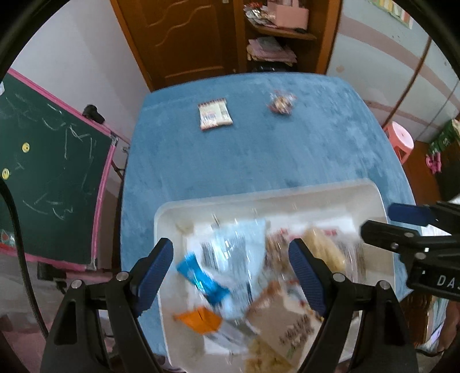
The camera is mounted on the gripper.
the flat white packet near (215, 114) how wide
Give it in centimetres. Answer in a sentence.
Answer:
The estimated width of the flat white packet near (215, 114) is 6.3 cm.
